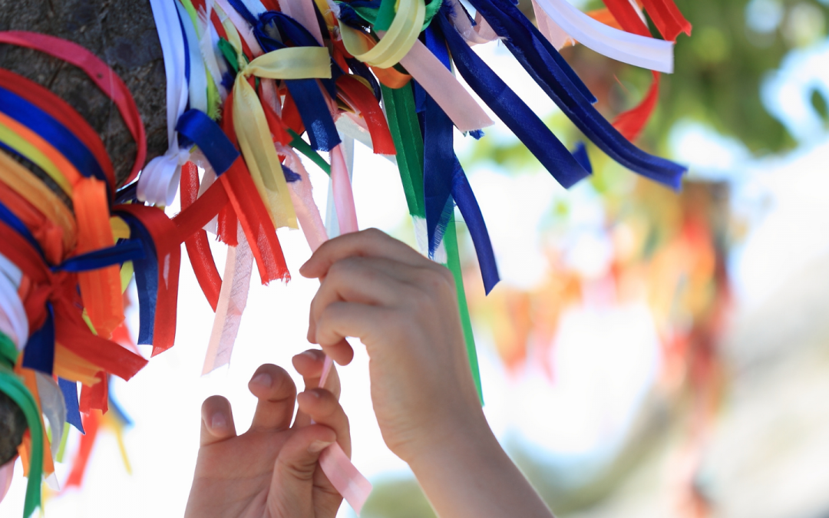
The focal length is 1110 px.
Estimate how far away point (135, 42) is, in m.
0.48
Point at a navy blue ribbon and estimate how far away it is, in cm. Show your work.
Pixel: (450, 179)
Edges: (427, 30), (487, 291)
Size in the image = sqrt((487 - 427)^2 + (291 - 30)^2) = 268 px
Physical size: about 13.5 cm
Distance from the camera = focal length * physical size / size in the image = 1110 * 13.5 / 268 = 55.9 cm
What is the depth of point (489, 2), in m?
0.55
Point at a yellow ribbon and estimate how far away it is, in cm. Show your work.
Pixel: (258, 121)
Edges: (275, 226), (278, 50)
Size in the image = sqrt((278 - 275)^2 + (226 - 50)^2) = 176 px
Physical size: about 8.2 cm
Distance from the camera = focal length * physical size / size in the image = 1110 * 8.2 / 176 = 51.7 cm
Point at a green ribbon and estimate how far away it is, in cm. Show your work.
Pixel: (417, 206)
Edges: (434, 0), (480, 397)
Size in the image = sqrt((480 - 434)^2 + (397 - 0)^2) = 400 px
Physical size: about 20.4 cm
Distance from the camera = focal length * physical size / size in the image = 1110 * 20.4 / 400 = 56.6 cm
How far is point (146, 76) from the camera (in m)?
0.48
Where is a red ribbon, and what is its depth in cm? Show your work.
Pixel: (252, 210)
Edges: (227, 96), (273, 278)
Size in the image = sqrt((273 - 227)^2 + (278 - 96)^2) = 188 px
Physical size: about 9.0 cm
Distance from the camera = focal length * physical size / size in the image = 1110 * 9.0 / 188 = 53.1 cm
